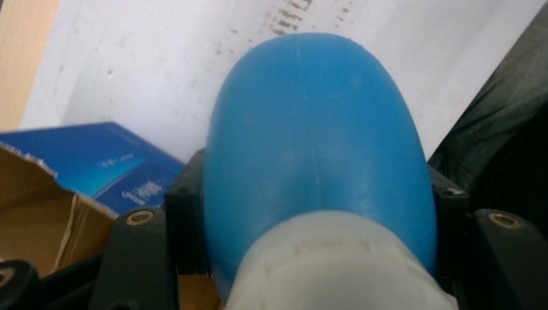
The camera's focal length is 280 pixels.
Checking: how far is pixel (275, 177) from my camera right now?
[1] 7 cm
[2] 5 cm
Answer: 1
Please give distance of pixel (453, 229) from pixel (374, 101).
[1] 4 cm
[2] 9 cm
Answer: 1
What's the camera's distance to pixel (374, 101)?
[1] 5 cm
[2] 8 cm
Answer: 2
the depth at pixel (282, 94)?
[1] 2 cm
[2] 4 cm
[3] 8 cm
Answer: 3
Say which is more distant from the camera: pixel (453, 229) or pixel (66, 216).
[1] pixel (453, 229)
[2] pixel (66, 216)
Answer: 2
Estimate depth: pixel (407, 92).
[1] 16 cm
[2] 34 cm
[3] 72 cm
[4] 7 cm
Answer: 2
